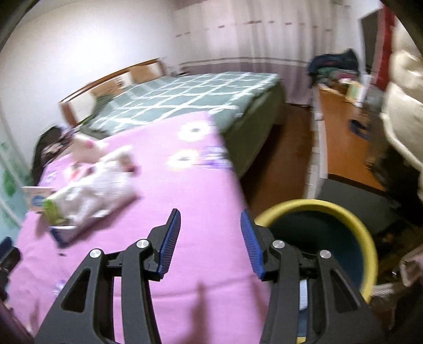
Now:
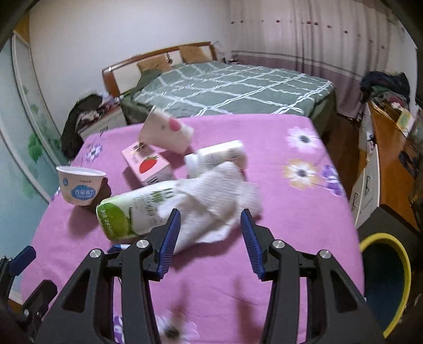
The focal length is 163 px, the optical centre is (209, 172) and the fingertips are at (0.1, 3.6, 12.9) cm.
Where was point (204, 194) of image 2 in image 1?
[94, 184]
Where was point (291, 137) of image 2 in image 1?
[183, 131]
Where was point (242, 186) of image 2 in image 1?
[122, 176]
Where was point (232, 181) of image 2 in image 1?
[114, 173]
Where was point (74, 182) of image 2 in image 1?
[33, 193]
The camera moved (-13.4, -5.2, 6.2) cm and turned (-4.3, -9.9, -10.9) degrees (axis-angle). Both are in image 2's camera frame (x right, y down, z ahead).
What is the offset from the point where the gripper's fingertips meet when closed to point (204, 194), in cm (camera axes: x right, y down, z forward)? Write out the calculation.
In image 1: (94, 184)
Lens distortion: too large to triangulate
Depth by eye ≈ 16.9 cm
Right of the camera = (x − centre x) × depth ÷ focal length = (204 − 209) × 16.9 ÷ 163 = -0.5 cm
Down from the camera = (y − centre y) × depth ÷ focal length = (194 − 172) × 16.9 ÷ 163 = 2.3 cm
Offset = (right, down, depth) − fingertips = (-0.5, 2.3, 16.9) − (0.1, 3.6, 12.9) = (-0.6, -1.3, 4.0) cm
Would closing now pinch that exact spot? no
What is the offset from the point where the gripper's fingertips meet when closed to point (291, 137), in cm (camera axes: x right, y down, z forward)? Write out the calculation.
In image 1: (183, 131)
Lens distortion: too large to triangulate
Depth by eye ≈ 28.2 cm
Right of the camera ≈ 15.9 cm
Down from the camera ≈ -6.8 cm
Offset = (right, down, depth) − fingertips = (15.9, -6.8, 28.2) − (0.1, 3.6, 12.9) = (15.8, -10.4, 15.3) cm
Would closing now pinch that exact spot? no
